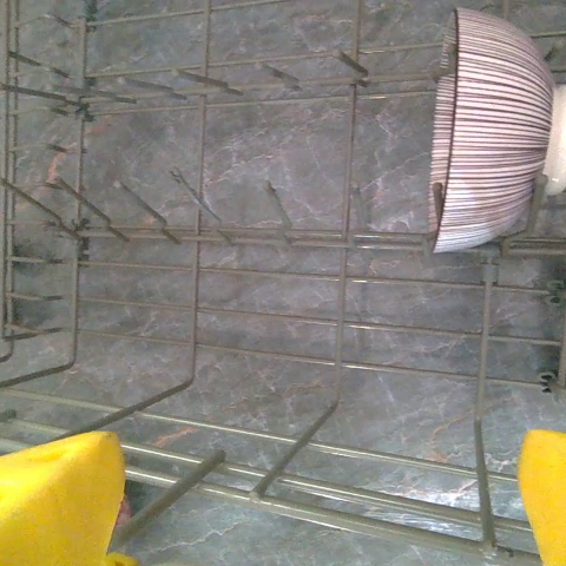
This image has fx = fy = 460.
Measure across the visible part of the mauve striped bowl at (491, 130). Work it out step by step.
True size ≈ 8.6 cm
Edges: (502, 235), (515, 26)
Size in pixels = √((515 - 502)² + (235 - 26)²) = 209 px
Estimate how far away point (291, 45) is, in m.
0.341
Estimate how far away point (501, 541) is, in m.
0.298
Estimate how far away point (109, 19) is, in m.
0.391
